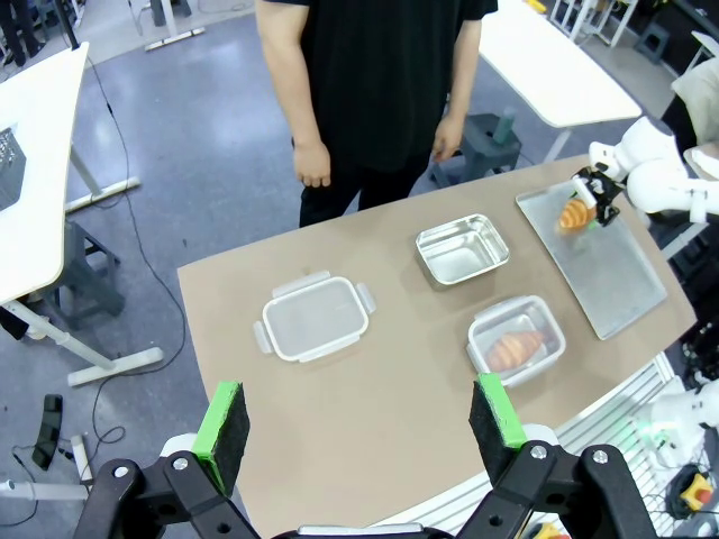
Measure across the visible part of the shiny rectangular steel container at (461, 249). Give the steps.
True span ≈ 12.7 cm
Edges: (452, 221), (473, 276)
Apparent span = √((473 - 452)² + (276 - 221)²) = 59 px
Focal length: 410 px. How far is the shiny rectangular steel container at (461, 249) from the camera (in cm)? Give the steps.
Distance from the camera = focal length · true span / apparent span = 410 · 12.7 / 59 = 88.3 cm
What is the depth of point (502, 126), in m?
1.61
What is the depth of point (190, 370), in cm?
157.8
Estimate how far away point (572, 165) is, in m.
1.05
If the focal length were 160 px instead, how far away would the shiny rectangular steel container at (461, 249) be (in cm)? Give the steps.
Distance from the camera = focal length · true span / apparent span = 160 · 12.7 / 59 = 34.4 cm
